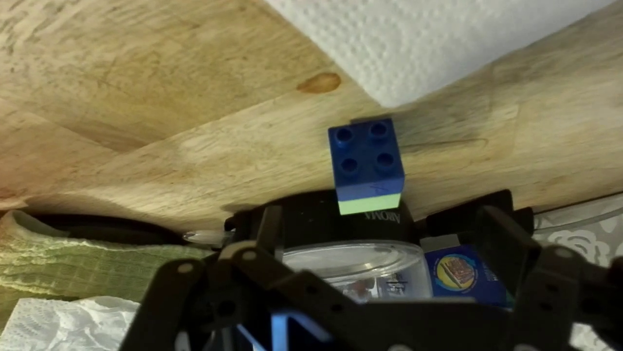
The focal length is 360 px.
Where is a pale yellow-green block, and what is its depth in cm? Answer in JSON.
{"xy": [370, 204], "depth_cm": 18.8}
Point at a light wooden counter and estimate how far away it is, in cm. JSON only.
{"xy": [170, 82], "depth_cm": 13.4}
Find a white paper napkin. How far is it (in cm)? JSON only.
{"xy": [428, 38], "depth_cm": 11.8}
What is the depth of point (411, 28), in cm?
11.3
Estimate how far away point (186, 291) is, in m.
0.096
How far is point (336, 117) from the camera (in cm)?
16.8
